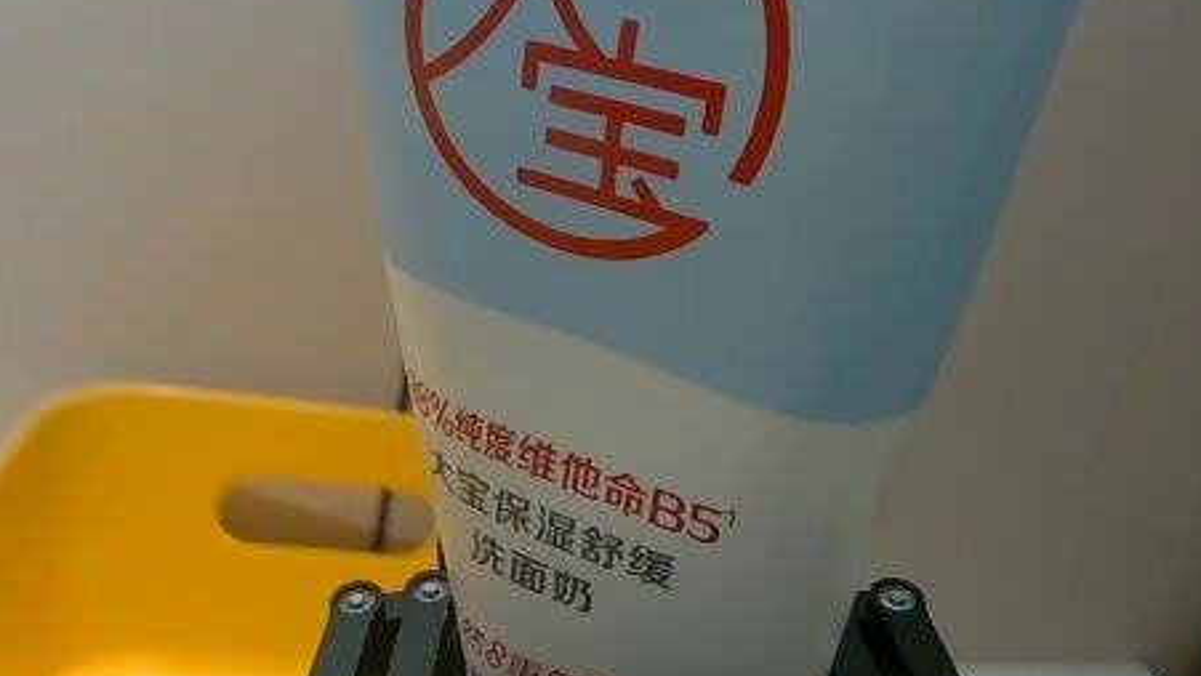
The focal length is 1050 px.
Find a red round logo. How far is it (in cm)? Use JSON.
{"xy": [595, 195], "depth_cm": 8.6}
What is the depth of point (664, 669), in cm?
11.6
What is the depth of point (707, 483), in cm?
10.0
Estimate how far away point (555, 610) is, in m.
0.116
